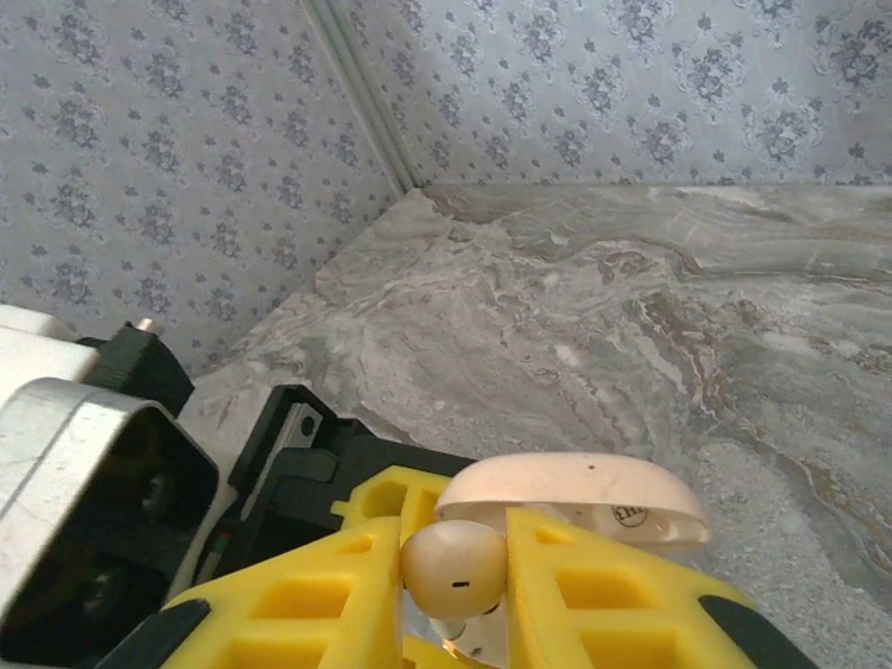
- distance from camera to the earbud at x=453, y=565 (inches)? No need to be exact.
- 3 in
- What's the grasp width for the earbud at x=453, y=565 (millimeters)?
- 17 mm
